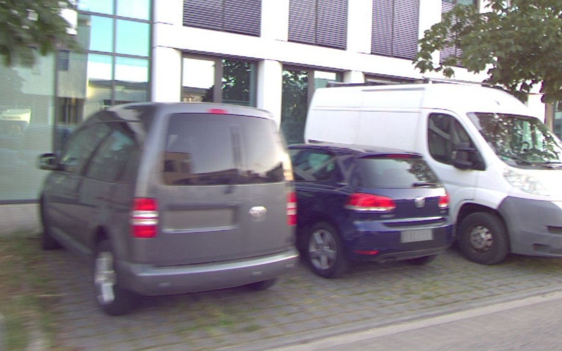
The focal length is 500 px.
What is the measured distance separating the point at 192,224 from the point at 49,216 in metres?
3.18

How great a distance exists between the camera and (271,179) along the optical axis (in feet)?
14.6

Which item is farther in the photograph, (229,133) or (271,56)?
(271,56)

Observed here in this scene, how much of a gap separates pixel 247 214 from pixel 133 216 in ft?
3.17

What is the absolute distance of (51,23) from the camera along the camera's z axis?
5.43 metres

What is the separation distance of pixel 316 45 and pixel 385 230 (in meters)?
8.34

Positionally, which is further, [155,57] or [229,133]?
[155,57]

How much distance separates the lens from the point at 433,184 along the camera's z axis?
6.00 meters

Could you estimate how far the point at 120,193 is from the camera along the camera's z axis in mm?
4061

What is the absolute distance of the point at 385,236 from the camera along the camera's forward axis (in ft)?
17.7

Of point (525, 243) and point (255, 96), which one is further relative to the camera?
point (255, 96)

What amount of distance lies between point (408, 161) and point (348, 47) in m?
8.18

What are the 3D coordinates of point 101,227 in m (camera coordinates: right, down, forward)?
(-1.66, 0.46, 4.57)

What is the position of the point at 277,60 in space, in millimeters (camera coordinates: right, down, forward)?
(-97, -2798, 12467)

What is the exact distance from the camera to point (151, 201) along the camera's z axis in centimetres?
385

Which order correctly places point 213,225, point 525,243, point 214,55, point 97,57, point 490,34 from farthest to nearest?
1. point 214,55
2. point 97,57
3. point 490,34
4. point 525,243
5. point 213,225

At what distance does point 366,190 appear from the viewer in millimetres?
5492

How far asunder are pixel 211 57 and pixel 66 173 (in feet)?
21.7

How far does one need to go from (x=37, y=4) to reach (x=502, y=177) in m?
5.78

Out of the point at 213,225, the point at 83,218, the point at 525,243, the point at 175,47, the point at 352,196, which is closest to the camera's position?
the point at 213,225

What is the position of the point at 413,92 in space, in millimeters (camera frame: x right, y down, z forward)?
(2066, -1241, 7808)

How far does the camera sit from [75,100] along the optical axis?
108 feet

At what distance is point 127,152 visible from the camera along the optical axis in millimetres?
3939
